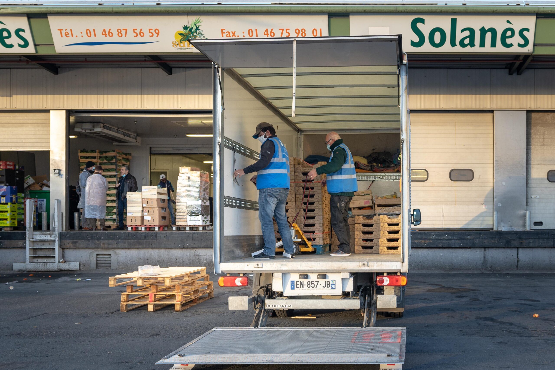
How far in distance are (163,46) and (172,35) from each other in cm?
33

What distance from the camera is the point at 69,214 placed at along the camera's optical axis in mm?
16672

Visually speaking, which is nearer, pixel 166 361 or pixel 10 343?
pixel 166 361

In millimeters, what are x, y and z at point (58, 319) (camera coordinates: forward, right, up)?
(7680, -3075, -1895)

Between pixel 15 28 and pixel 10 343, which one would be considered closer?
pixel 10 343

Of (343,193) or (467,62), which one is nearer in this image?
(343,193)

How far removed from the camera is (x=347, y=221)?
286 inches

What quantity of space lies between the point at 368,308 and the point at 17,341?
410 centimetres

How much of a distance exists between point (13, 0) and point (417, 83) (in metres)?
9.10

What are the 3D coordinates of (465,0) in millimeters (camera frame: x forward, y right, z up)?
(10742, 3696, 3626)

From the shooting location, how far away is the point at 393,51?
5715 millimetres

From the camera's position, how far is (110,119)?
15148mm

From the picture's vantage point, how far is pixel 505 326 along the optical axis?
22.4 feet

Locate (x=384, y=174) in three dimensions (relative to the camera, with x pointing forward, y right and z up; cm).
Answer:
(1019, 199, 20)

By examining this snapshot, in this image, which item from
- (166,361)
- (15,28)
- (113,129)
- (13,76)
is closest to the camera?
(166,361)

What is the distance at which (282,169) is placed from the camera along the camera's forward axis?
651 centimetres

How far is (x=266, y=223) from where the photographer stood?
634 centimetres

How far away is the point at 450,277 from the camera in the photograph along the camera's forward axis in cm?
1148

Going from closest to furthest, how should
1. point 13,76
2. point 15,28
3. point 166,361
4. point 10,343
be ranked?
point 166,361 < point 10,343 < point 15,28 < point 13,76

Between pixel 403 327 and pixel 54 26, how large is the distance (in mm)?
9459

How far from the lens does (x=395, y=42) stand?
17.7 feet

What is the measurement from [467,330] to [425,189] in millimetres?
6879

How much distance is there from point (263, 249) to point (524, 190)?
344 inches
